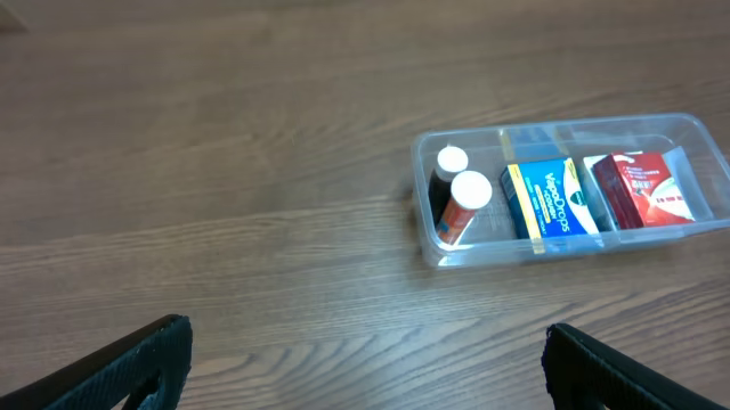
<question>Pick the nearer of the spot at pixel (495, 210) and the spot at pixel (110, 96). Answer in a sentence.</question>
<answer>Of the spot at pixel (495, 210) and the spot at pixel (110, 96), the one in front from the camera's view is the spot at pixel (495, 210).</answer>
<question>Which is farther out, the spot at pixel (333, 345) or the spot at pixel (464, 87)? Answer in a sentence.</question>
<answer>Of the spot at pixel (333, 345) and the spot at pixel (464, 87), the one sitting further away is the spot at pixel (464, 87).</answer>
<question>Give me the direct distance from the spot at pixel (110, 96) to the spot at pixel (464, 87). I need it in inches. Reply in plain English.</question>
<answer>Straight-line distance, the spot at pixel (110, 96) to the spot at pixel (464, 87): 20 inches.</answer>
<question>Which is the more faraway one, the spot at pixel (227, 58) or the spot at pixel (472, 150)? Answer in a sentence.</question>
<answer>As for the spot at pixel (227, 58) and the spot at pixel (472, 150), the farther away is the spot at pixel (227, 58).</answer>
<question>From this vantage point, how far off is the spot at pixel (220, 78) (inches)? Answer in a sentence.</question>
<answer>The distance between the lens and the spot at pixel (220, 78) is 22 inches.</answer>
<question>Estimate the distance that separates the spot at pixel (333, 345) and the spot at pixel (227, 58). I need it in inches. Answer in a sentence.</question>
<answer>As the crow flies, the spot at pixel (333, 345) to the spot at pixel (227, 58) is 18 inches.</answer>
